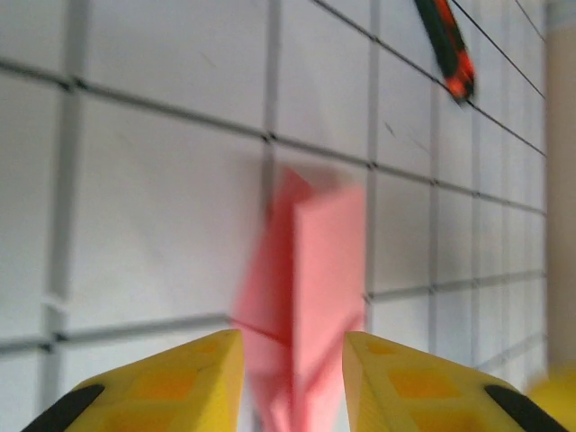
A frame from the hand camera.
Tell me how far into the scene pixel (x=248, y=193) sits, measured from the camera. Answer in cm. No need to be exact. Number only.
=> 20
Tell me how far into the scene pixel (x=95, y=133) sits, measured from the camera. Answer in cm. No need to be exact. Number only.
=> 15
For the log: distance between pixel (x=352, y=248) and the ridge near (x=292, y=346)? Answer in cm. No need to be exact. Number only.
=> 8
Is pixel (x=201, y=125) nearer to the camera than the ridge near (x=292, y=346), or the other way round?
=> pixel (x=201, y=125)
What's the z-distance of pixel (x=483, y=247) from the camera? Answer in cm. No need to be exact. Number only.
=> 42
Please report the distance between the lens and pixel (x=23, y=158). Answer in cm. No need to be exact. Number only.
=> 13
